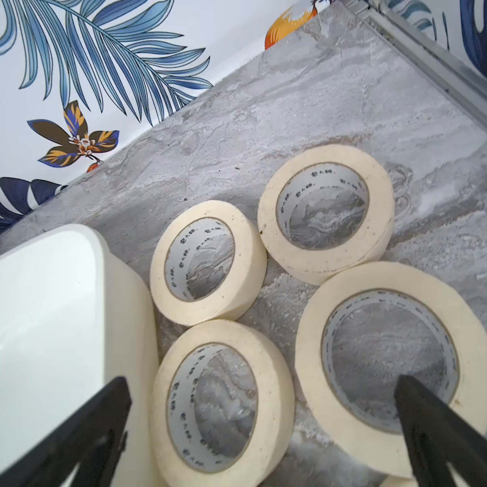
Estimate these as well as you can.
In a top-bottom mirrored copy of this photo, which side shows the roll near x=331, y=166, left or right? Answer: right
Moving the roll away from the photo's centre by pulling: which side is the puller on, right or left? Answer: right
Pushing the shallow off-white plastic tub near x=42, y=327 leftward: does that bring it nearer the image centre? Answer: no
